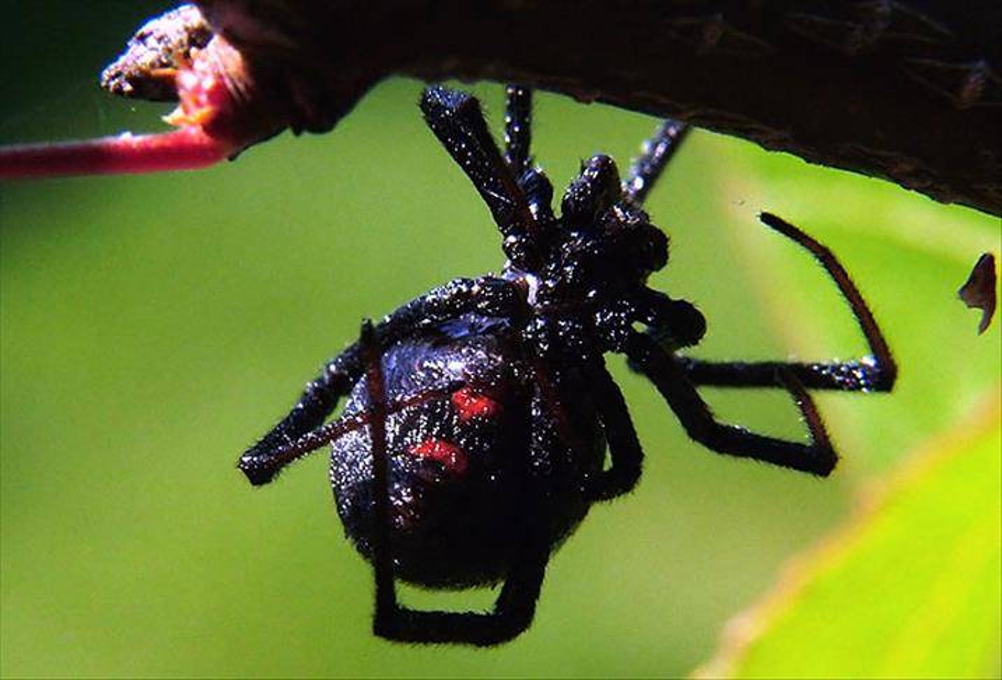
Input: Please tell me the depth of the point at (508, 571) as seen from the camera. Use centimetres.
Output: 7.2 cm
Input: What is the true 3D distance from the black widow spider at (525, 384) to the point at (903, 98), in centimetres?
Output: 2.6 cm
Input: distance camera the black widow spider
Use centimetres.
Output: 7.1 cm
Input: Let me know whether the point at (878, 70) is farther from the camera than 6.3 cm.
Output: no
Input: What's the distance from my viewpoint to the point at (903, 98), in centimetres?
Output: 4.6 cm
